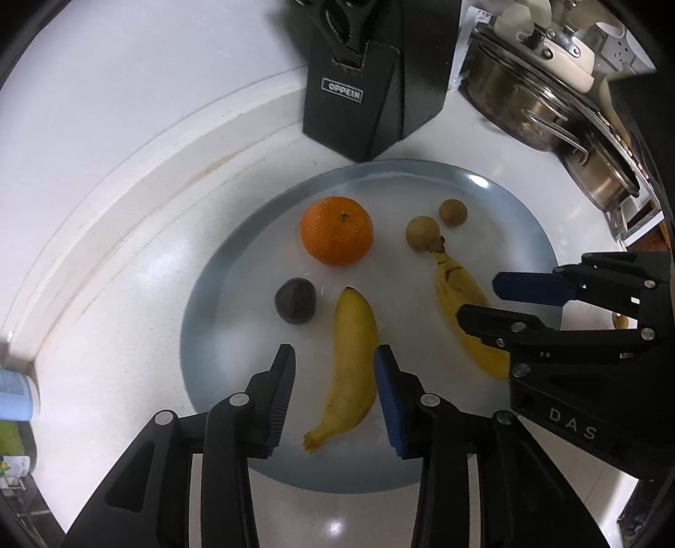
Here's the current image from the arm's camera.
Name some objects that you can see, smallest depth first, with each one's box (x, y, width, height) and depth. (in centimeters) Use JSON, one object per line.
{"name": "yellow banana", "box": [303, 287, 76, 166], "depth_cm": 13.2}
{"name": "dark purple round fruit", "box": [275, 278, 41, 47], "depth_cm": 15.0}
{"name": "orange fruit", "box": [300, 196, 73, 70], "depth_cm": 15.1}
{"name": "blue-rimmed plate", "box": [181, 160, 381, 333], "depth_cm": 16.0}
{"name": "small brown longan", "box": [405, 216, 35, 35], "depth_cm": 17.2}
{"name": "small brown longan", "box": [439, 199, 29, 28], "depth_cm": 18.6}

